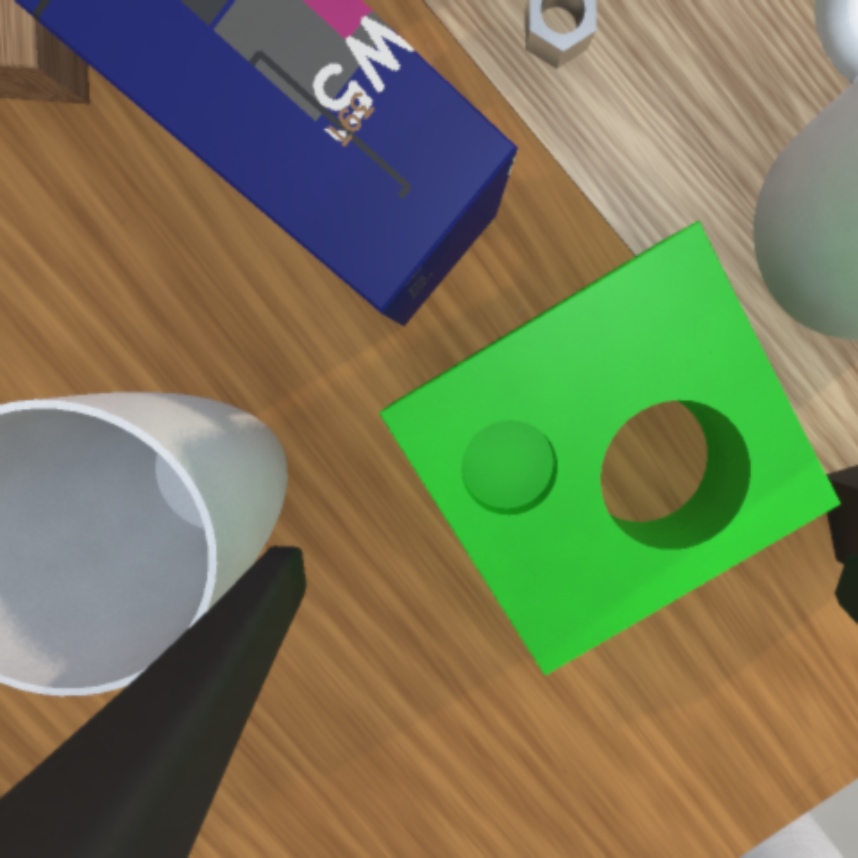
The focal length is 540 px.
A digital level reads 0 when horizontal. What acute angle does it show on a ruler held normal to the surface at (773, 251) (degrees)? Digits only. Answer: 9
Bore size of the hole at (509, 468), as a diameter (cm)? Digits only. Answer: 2.8
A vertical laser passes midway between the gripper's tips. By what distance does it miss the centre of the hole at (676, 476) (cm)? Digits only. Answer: 4.3
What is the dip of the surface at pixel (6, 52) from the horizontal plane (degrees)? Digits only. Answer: 0
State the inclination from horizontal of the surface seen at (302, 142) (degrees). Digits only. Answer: 0
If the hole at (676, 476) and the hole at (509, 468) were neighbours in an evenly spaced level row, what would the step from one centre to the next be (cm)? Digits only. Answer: 4.9
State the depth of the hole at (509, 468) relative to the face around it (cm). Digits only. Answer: 0.7
